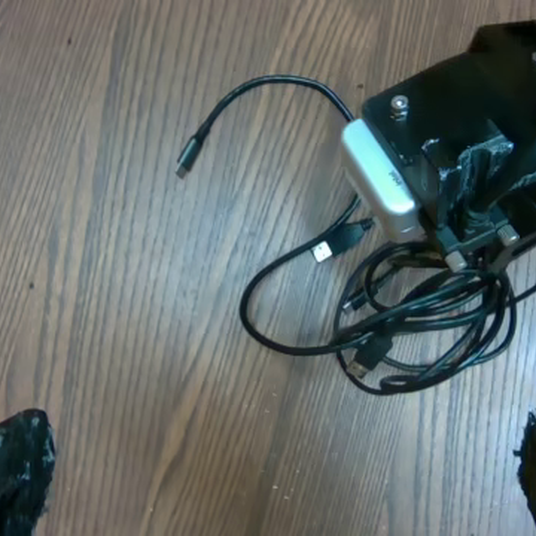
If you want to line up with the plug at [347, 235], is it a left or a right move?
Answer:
Right
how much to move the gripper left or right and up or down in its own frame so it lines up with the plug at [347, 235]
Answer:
1.5 inches right / 2.5 inches down
